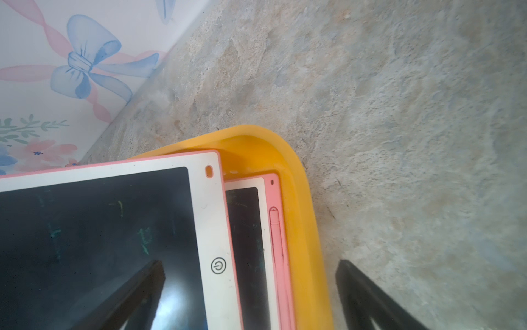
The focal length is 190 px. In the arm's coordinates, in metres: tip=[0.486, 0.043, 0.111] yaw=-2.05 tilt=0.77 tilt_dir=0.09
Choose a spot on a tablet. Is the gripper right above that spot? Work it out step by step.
Tablet: at (92, 220)
Where the gripper would land: (302, 236)
Error right in the image: about -0.131 m
Error up in the image: about 0.016 m
Image right, in the arm's axes = (cos(yaw), sin(yaw)) = (cos(-2.05), sin(-2.05)) = (-0.461, -0.887)
Image up, in the arm's axes = (-sin(yaw), cos(yaw)) = (0.887, -0.461)
Move = error right * image right + error up * image up = -0.131 * (-0.461, -0.887) + 0.016 * (0.887, -0.461) = (0.075, 0.109) m
Goal = tip + move = (0.486, 0.043) + (0.075, 0.109) = (0.561, 0.152) m
Distance to move = sqrt(0.075^2 + 0.109^2) = 0.132 m
Lined up (within 0.02 m)? 0.132 >= 0.02, so no
